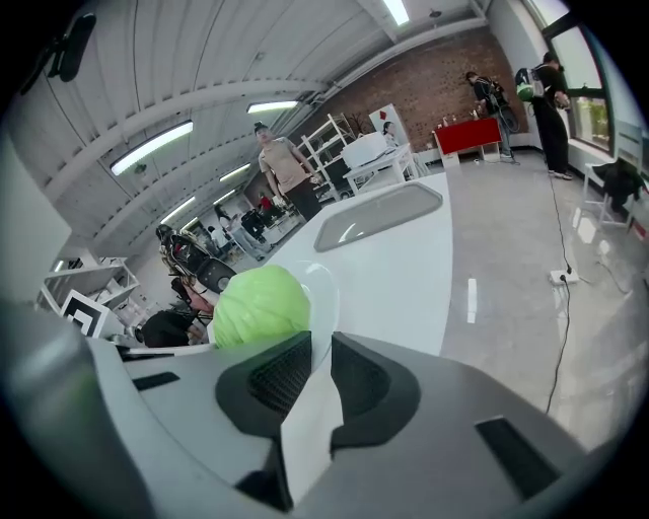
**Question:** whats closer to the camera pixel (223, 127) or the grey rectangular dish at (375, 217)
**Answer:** the grey rectangular dish at (375, 217)

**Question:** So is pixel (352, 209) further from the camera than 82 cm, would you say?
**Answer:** nope

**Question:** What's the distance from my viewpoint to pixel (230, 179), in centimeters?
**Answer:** about 472.1 cm

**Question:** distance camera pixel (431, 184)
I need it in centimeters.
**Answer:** about 39.3 cm

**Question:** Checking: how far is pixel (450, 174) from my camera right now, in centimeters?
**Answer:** about 193.4 cm

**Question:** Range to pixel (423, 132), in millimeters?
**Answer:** about 2318 mm

